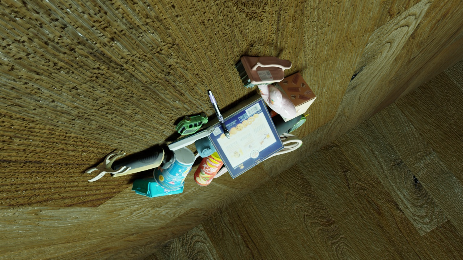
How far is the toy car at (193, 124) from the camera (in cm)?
82.5
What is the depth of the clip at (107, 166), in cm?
76.9
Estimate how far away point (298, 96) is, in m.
0.926
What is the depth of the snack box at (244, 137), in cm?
93.9
